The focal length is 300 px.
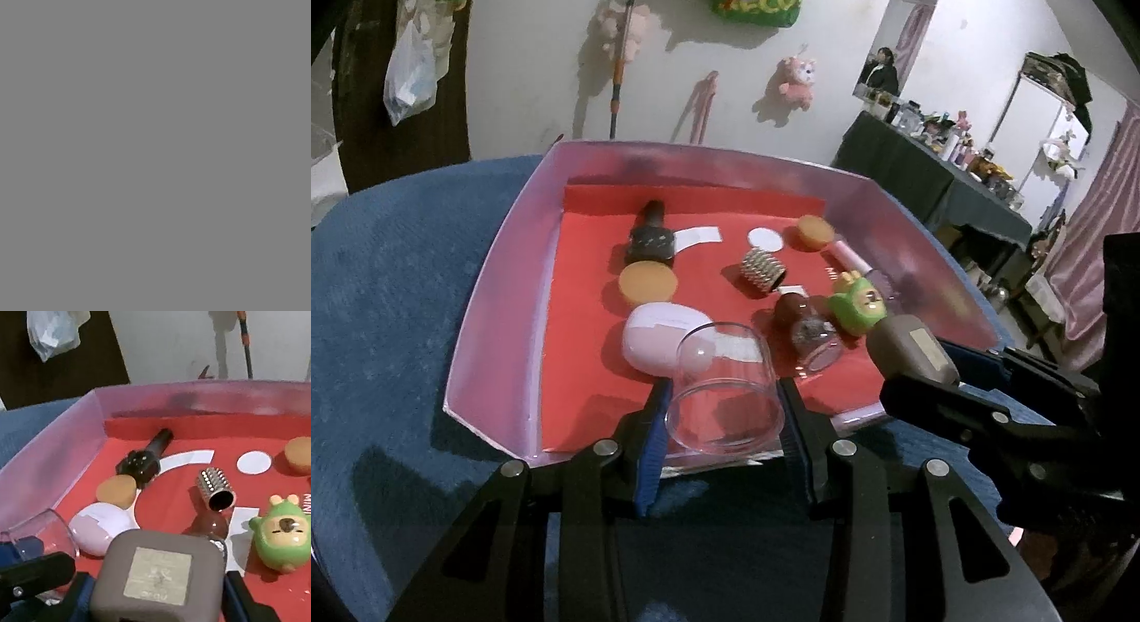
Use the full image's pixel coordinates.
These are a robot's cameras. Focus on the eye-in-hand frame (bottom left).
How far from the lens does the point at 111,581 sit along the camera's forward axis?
0.10 metres

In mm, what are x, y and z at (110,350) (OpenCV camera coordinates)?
(-233, -610, 1483)

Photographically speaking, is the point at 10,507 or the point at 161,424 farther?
the point at 161,424

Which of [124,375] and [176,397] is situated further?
[124,375]

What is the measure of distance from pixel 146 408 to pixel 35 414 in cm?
31.3

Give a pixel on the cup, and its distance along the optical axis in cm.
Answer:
[37, 534], 15.6 cm

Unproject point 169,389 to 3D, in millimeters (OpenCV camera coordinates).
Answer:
(15, -80, 308)

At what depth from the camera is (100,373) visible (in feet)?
4.65

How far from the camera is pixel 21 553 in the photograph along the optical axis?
148 millimetres

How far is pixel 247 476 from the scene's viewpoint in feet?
0.86

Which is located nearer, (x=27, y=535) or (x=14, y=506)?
(x=27, y=535)

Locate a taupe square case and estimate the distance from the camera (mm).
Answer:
(158, 588), 100 mm

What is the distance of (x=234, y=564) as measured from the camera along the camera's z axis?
0.19 m

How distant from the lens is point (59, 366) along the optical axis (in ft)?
3.81

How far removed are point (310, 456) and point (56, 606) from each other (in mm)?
225

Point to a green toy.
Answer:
(284, 536)

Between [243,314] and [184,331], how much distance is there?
361 millimetres

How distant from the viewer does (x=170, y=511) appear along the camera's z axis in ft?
0.83

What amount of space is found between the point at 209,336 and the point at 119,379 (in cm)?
53.4

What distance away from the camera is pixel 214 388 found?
0.940 ft
